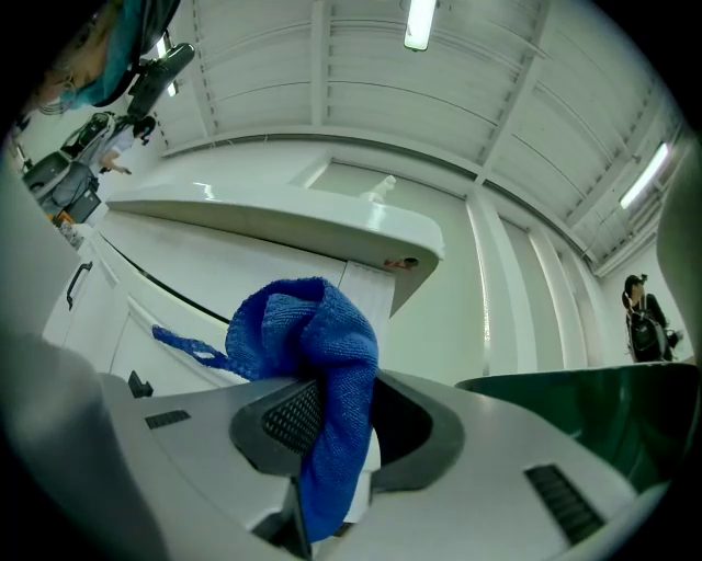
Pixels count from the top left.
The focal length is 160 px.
<question>How far off is the cloth located at (319, 334) from whoever took this picture? (in cm) Answer in a sentence.</question>
<answer>The picture puts the cloth located at (319, 334) at a depth of 8.1 centimeters.</answer>
<question>How far off is the surface at (290, 224) from whoever took this picture? (in cm) Answer in a sentence.</question>
<answer>The picture puts the surface at (290, 224) at a depth of 14.5 centimeters.</answer>
<question>How far off is the surface at (346, 256) from whoever took this picture? (in cm) Answer in a sentence.</question>
<answer>The picture puts the surface at (346, 256) at a depth of 16.2 centimeters.</answer>
<question>How far off is the surface at (360, 145) from whoever took this picture? (in cm) Answer in a sentence.</question>
<answer>The picture puts the surface at (360, 145) at a depth of 160.5 centimeters.</answer>
<question>How far off is the surface at (357, 243) from whoever took this picture? (in cm) Answer in a sentence.</question>
<answer>The picture puts the surface at (357, 243) at a depth of 14.6 centimeters.</answer>
<question>How far off is the surface at (436, 351) from whoever took this picture? (in cm) Answer in a sentence.</question>
<answer>The picture puts the surface at (436, 351) at a depth of 81.8 centimeters.</answer>
<question>For this image, determine the depth of the surface at (371, 232). (in cm) Answer in a sentence.</question>
<answer>The camera sees the surface at (371, 232) at a depth of 13.3 centimeters.</answer>
